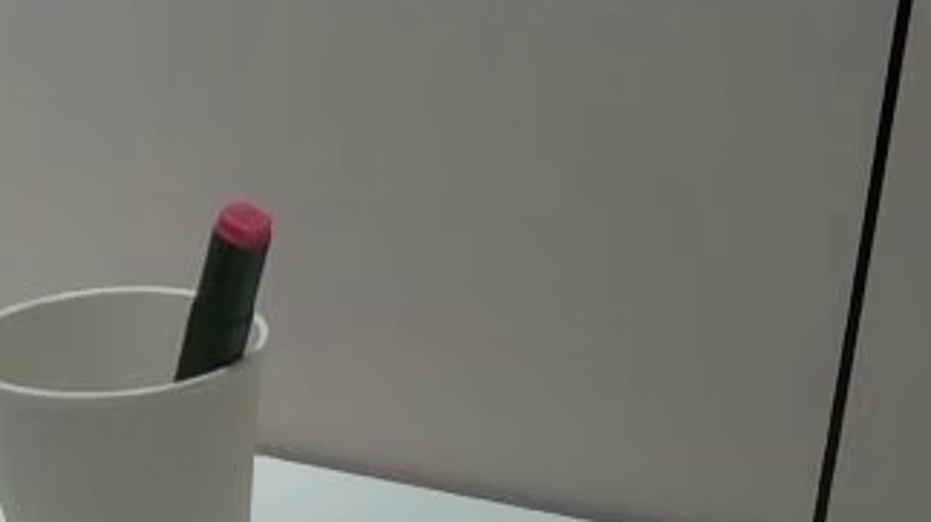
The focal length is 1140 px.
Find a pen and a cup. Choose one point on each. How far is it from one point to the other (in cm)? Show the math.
Pen: pixel (220, 321), depth ~ 29.8 cm
Cup: pixel (122, 465), depth ~ 29.6 cm
Difference in the image plane ~ 4.5 cm
Depth difference = 29.8 - 29.6 = 0.2 cm
Distance = sqrt(difference in the image plane**2 + depth difference**2) = sqrt(4.5**2 + 0.2**2) = 4.5 cm
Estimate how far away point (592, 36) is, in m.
0.392
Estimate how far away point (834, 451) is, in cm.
42.0
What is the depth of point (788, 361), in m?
0.412
